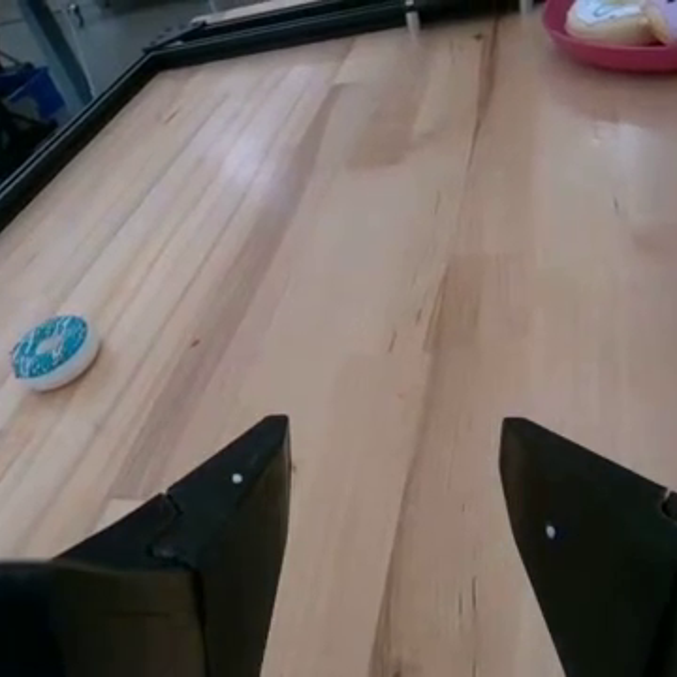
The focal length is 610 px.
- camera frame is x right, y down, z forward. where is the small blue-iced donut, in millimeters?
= -158, 2, 336
